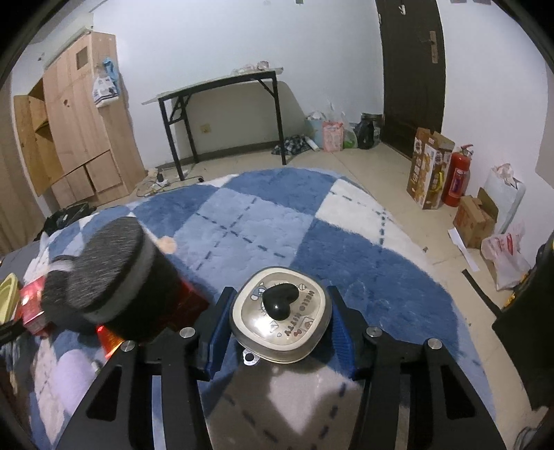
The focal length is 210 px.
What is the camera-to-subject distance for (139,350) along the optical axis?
6.5cm

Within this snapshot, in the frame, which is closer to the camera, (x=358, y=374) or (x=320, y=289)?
(x=358, y=374)

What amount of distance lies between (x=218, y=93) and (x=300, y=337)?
1.930 m

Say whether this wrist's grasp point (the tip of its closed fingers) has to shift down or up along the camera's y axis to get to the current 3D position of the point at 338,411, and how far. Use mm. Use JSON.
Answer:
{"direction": "down", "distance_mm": 73}

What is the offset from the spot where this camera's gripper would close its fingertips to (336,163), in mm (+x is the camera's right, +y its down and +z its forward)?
(406, -575, 1373)

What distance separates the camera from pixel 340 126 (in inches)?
61.28

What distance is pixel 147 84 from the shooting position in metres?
1.266

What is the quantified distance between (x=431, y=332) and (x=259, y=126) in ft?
6.339

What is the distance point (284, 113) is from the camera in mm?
1663

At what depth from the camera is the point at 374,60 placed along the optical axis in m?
1.344

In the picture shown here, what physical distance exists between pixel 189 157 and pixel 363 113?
5.477ft

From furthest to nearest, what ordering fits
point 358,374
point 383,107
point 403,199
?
point 383,107, point 403,199, point 358,374

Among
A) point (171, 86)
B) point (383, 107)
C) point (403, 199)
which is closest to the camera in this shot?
point (403, 199)

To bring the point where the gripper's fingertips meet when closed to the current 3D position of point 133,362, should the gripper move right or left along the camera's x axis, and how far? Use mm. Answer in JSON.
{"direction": "left", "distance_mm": 54}

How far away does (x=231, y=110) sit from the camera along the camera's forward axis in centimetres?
159.3

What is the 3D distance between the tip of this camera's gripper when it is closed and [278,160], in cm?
166.8

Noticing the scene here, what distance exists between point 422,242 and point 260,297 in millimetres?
968

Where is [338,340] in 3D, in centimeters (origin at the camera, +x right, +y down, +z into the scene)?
(2.6, 4.6, 8.7)

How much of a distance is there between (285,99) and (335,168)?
781 millimetres

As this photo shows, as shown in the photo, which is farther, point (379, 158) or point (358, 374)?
point (379, 158)

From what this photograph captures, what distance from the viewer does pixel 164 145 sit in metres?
1.680

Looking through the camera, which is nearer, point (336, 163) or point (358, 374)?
point (358, 374)

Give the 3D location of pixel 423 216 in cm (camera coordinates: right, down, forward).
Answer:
(73.8, -10.3, 94.3)

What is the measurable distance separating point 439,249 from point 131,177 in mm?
2191

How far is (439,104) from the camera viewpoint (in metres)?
1.036

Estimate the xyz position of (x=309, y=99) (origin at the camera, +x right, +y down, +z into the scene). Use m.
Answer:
(0.249, -1.183, 1.602)

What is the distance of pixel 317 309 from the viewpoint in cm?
9.2
